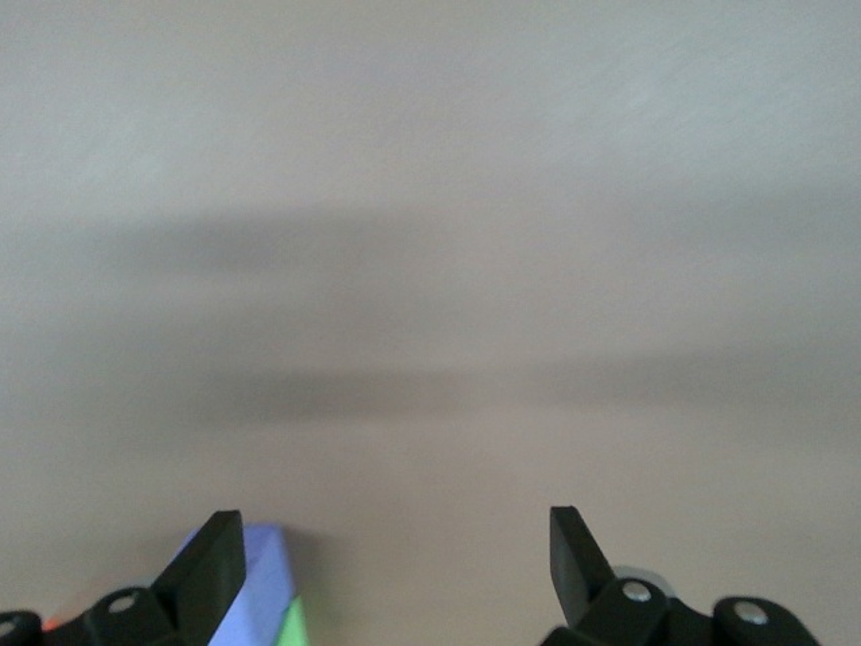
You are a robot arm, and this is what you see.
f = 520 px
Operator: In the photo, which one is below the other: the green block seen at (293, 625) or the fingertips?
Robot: the green block seen at (293, 625)
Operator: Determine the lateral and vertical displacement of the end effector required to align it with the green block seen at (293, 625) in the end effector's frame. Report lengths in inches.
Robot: left: 3.3 inches and down: 6.5 inches
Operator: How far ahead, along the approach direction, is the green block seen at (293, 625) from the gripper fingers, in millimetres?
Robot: 172 millimetres
